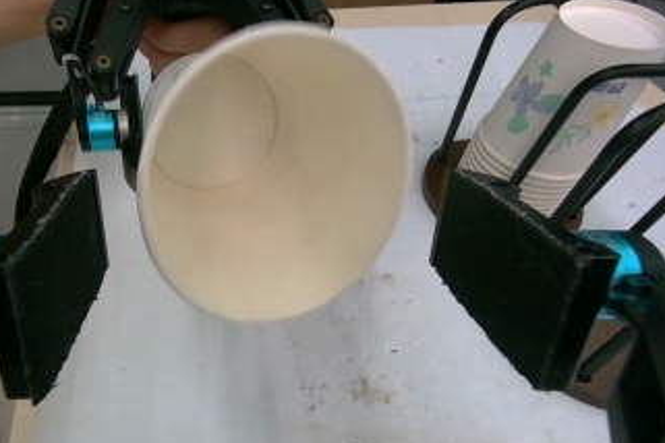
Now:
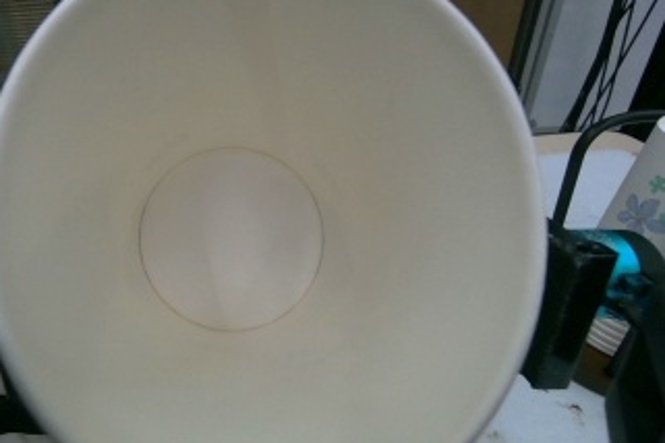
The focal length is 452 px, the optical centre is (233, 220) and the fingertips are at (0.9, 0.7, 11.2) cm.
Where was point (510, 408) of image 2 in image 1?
[402, 256]
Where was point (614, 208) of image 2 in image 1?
[512, 85]
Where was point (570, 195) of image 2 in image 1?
[481, 68]
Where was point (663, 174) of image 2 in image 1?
[552, 59]
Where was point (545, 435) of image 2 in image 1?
[425, 276]
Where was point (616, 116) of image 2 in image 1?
out of view
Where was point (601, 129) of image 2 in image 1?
[523, 6]
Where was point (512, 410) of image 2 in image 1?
[403, 258]
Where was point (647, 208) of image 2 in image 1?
[534, 89]
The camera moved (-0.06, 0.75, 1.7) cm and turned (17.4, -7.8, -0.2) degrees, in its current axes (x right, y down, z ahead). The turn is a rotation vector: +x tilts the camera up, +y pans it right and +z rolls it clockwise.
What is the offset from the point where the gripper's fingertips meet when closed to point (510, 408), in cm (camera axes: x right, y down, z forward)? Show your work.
In image 1: (402, 256)
Lens distortion: small, but there's too little parallax to triangulate reliably
Depth by eye ≈ 24.0 cm
Right of the camera ≈ 14.9 cm
Down from the camera ≈ 10.1 cm
Offset = (right, down, depth) - fingertips = (14.9, 10.1, 24.0) - (0.9, 0.7, 11.2) = (14.0, 9.4, 12.8) cm
Is that point where the fingertips would close? no
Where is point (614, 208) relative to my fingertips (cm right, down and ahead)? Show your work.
In image 1: (512, 85)
Lens distortion: small, but there's too little parallax to triangulate reliably
Depth by eye ≈ 23.6 cm
Right of the camera ≈ 20.1 cm
Down from the camera ≈ -0.7 cm
Offset = (right, down, depth) - fingertips = (20.1, -0.7, 23.6) - (0.9, 0.7, 11.2) = (19.2, -1.4, 12.4) cm
Is that point where the fingertips would close? no
